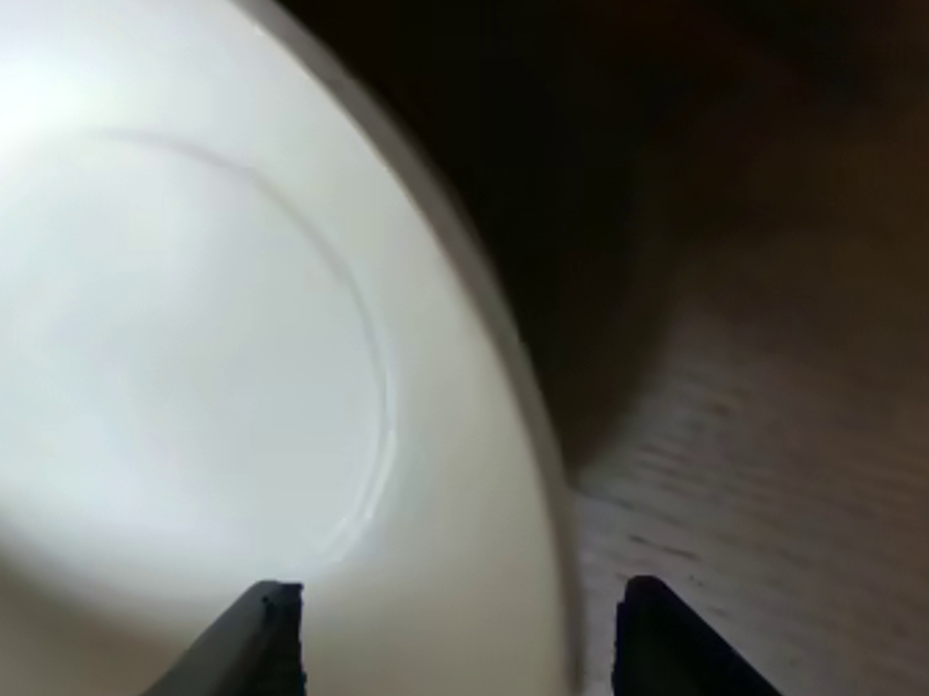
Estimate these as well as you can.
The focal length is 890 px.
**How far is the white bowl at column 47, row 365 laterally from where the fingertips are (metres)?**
0.075 m to the left

